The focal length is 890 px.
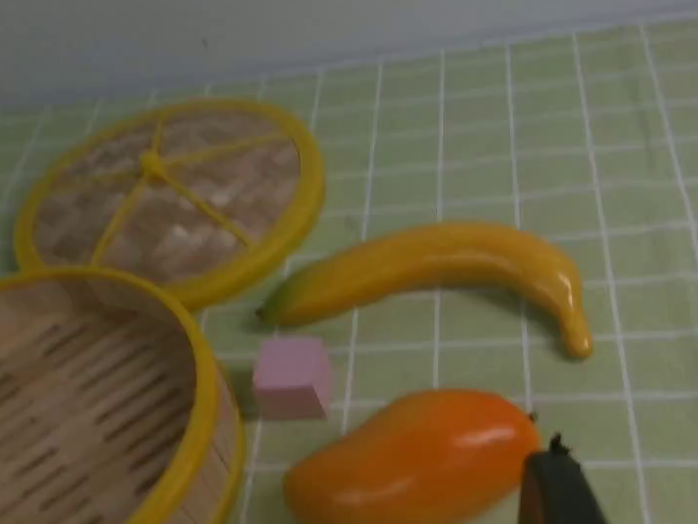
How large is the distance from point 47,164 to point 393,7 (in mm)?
299

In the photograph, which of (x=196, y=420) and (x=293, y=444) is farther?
(x=293, y=444)

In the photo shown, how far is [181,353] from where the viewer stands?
0.480 metres

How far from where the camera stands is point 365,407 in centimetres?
48.6

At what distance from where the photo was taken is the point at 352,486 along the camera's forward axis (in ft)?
1.321

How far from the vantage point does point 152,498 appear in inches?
15.60

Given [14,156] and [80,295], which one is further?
[14,156]

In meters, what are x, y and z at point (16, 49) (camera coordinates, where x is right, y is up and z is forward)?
(-0.279, 0.178, 0.740)

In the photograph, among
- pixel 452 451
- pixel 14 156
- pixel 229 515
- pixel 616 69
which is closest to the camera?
pixel 452 451

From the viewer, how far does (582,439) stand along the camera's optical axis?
0.449 meters

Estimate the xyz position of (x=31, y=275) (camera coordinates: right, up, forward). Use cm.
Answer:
(-19.0, -0.8, 52.1)

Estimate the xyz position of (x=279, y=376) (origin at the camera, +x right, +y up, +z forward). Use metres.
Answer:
(-0.037, -0.061, 0.469)

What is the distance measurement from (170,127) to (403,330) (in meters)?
0.257

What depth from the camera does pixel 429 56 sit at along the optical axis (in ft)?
2.312

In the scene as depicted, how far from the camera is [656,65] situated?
0.643 m

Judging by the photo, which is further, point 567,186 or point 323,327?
point 567,186

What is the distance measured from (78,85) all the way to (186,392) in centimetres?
39.8

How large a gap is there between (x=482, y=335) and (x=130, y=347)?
7.93 inches

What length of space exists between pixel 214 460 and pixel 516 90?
1.187ft

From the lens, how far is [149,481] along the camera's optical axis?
434mm

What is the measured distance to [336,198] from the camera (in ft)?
2.007

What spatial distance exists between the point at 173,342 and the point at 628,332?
9.68 inches

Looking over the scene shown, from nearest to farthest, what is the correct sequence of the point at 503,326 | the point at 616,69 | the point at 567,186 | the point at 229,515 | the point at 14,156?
the point at 229,515
the point at 503,326
the point at 567,186
the point at 616,69
the point at 14,156
